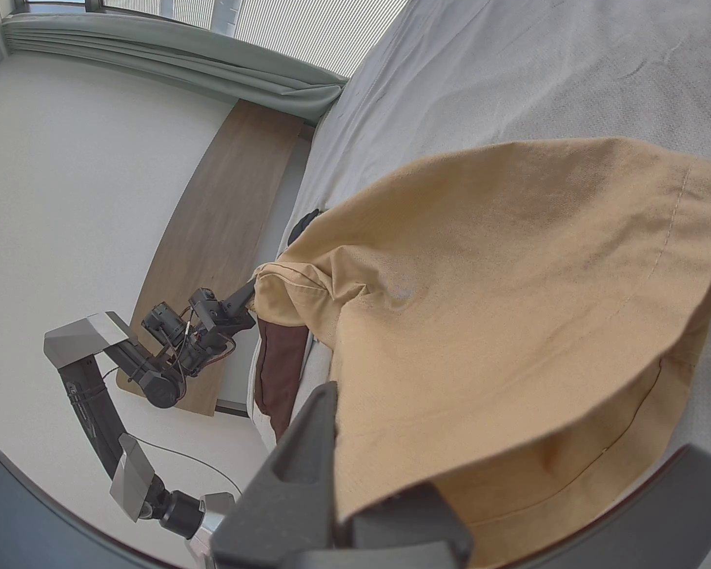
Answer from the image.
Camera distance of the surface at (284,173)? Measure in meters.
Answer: It's roughly 1.120 meters from the lens.
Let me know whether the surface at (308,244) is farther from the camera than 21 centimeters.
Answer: yes
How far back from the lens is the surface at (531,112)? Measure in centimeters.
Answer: Around 16.4 centimeters.
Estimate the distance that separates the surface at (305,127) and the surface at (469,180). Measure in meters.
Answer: That's roughly 1.416 meters.
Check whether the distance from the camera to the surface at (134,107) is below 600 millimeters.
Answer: no
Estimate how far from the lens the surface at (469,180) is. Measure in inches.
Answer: It's about 5.6 inches away.
